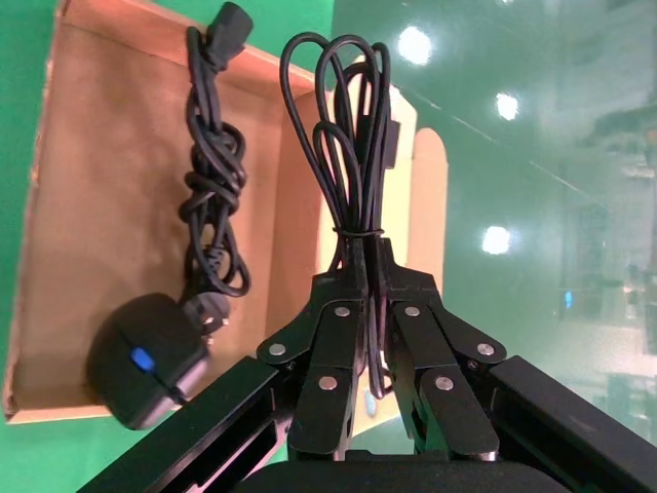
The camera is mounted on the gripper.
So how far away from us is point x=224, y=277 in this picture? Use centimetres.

33.1 centimetres

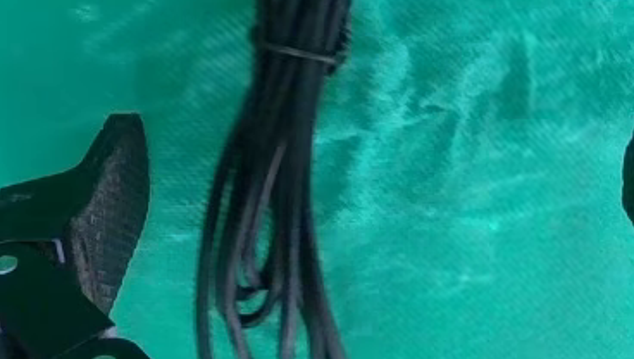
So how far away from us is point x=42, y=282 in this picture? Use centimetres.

9.8 centimetres

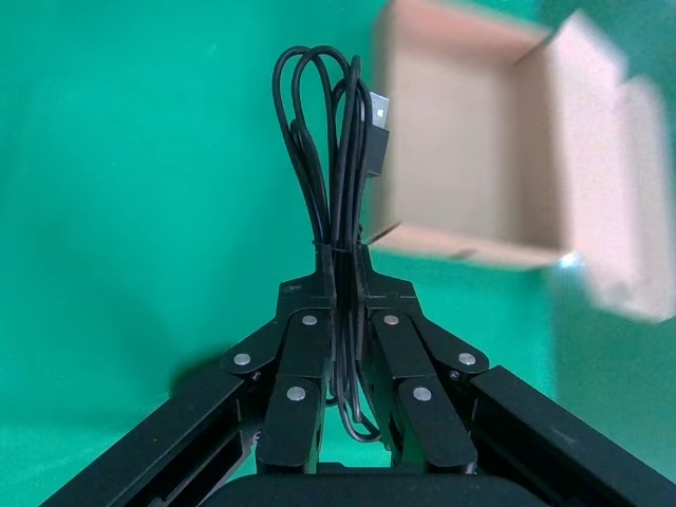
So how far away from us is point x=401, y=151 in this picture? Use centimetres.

45.3 centimetres

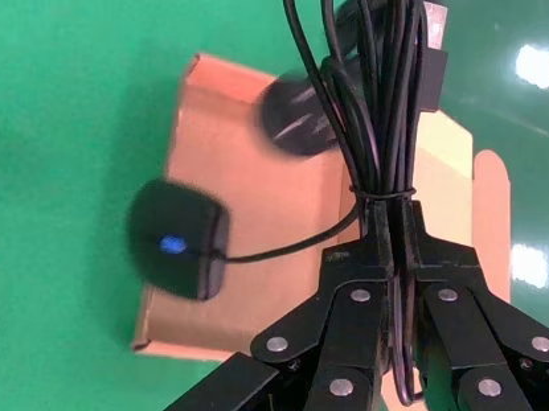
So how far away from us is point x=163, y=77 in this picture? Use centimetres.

52.2 centimetres

